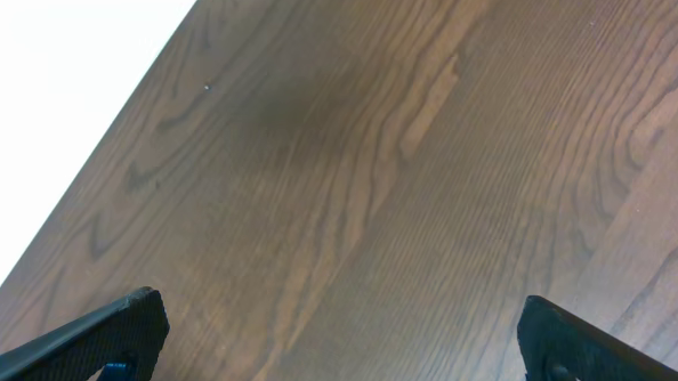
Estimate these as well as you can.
Input: For this image, determine the depth of the point at 6,9. In inches, please.
Output: 12.9in
Input: Please tell me whether the point at 229,253 or the point at 105,353 is farther from the camera.
Output: The point at 229,253
Input: Estimate the true distance between the point at 574,275 and the point at 459,29. In inches, please.
Output: 10.4in
Input: How far off is the point at 459,29 from whoever took this picture in inches?
Output: 15.3in
Input: Depth estimate for the point at 499,113, please. In inches, please.
Output: 14.2in
Input: Where along the depth axis is the point at 608,282, counting from the camera in inches?
Output: 12.1in
Input: How far into the scene is the point at 574,275, counting from the camera in inches?
Output: 12.4in
